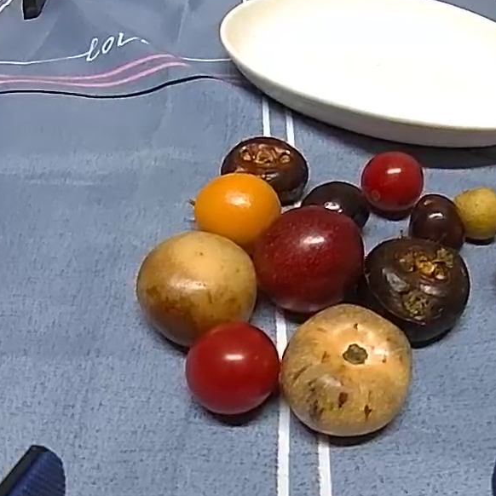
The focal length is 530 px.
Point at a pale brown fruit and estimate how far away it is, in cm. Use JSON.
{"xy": [347, 370], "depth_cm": 15.9}
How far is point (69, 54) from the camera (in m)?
0.38
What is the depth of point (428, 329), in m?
0.19
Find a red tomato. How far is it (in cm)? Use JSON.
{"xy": [232, 368], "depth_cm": 16.1}
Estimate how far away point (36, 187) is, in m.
0.26
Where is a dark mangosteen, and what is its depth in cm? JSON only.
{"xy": [418, 289], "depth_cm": 19.1}
